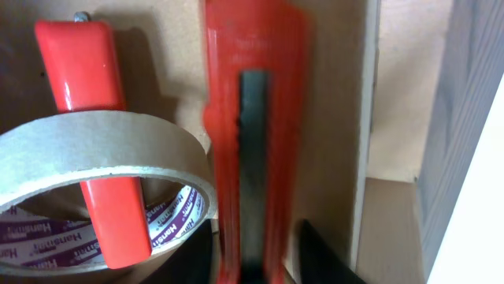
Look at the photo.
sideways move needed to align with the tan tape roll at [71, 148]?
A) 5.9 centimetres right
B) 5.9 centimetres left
B
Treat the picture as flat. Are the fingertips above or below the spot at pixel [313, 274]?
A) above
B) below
A
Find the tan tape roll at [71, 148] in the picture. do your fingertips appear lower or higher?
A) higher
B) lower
B
